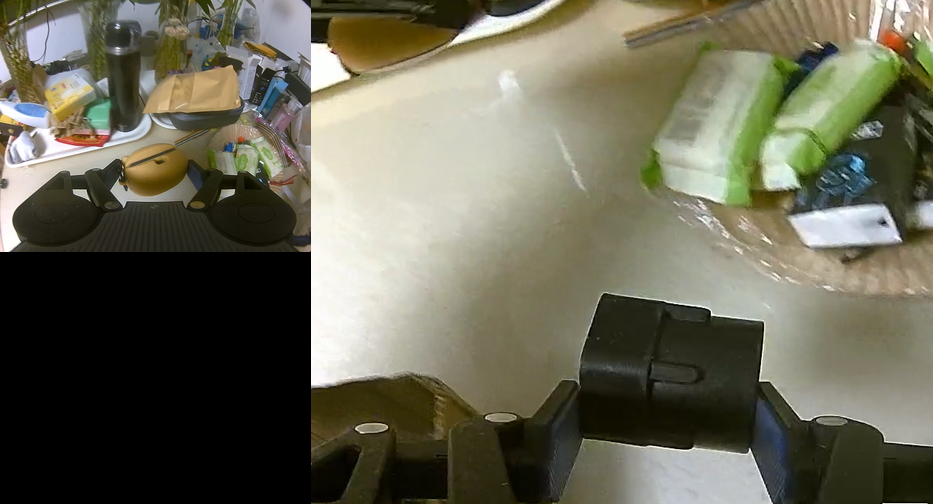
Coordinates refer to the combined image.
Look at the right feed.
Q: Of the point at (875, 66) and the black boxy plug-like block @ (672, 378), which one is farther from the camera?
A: point at (875, 66)
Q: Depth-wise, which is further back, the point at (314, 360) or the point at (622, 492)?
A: point at (314, 360)
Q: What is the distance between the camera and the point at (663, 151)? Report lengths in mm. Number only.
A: 287
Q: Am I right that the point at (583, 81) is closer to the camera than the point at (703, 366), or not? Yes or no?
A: No
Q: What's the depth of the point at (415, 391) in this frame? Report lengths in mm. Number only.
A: 216
